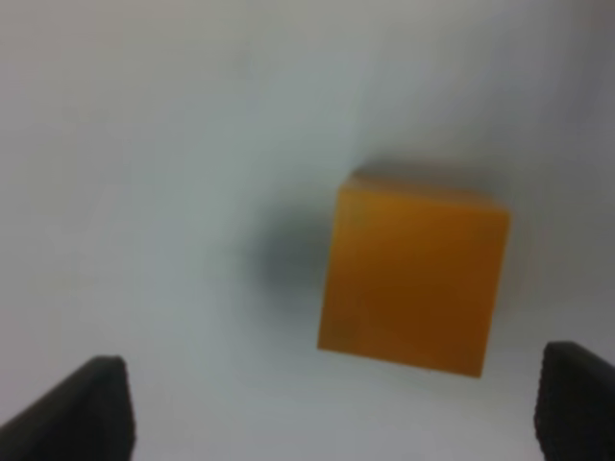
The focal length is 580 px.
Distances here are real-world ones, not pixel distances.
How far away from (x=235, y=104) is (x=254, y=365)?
3.06 inches

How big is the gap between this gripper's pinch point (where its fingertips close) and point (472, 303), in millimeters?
39

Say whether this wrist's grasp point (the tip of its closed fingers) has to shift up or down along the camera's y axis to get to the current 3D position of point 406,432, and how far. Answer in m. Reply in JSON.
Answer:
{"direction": "down", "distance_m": 0.030}

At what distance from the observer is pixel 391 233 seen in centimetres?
13.2

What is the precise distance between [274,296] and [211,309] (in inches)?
0.77

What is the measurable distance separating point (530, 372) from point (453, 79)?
0.086 metres

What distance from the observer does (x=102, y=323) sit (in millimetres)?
180

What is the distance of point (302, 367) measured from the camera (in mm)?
176

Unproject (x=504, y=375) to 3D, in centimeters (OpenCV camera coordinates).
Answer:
(5.6, 4.1, 16.9)

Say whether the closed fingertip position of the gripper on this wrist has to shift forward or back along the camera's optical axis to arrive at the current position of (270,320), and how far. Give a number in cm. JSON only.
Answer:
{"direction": "forward", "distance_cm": 5.5}

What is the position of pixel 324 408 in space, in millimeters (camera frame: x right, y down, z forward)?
(4, 53, 176)

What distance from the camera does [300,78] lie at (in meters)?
0.165

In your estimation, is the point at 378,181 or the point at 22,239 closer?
the point at 378,181

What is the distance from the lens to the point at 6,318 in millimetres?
184

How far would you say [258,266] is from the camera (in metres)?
0.173

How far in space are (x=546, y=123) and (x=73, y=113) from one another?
13.4 cm

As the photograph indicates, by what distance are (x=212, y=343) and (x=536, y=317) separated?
0.094 m

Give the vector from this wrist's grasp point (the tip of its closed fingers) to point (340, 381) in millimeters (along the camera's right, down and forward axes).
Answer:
(7, 15, 55)

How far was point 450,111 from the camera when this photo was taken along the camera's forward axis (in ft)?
0.540

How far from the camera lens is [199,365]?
0.179 m

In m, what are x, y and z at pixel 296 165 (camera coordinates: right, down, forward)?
(-0.004, -0.019, 0.168)

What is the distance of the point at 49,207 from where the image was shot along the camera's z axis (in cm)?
17.7
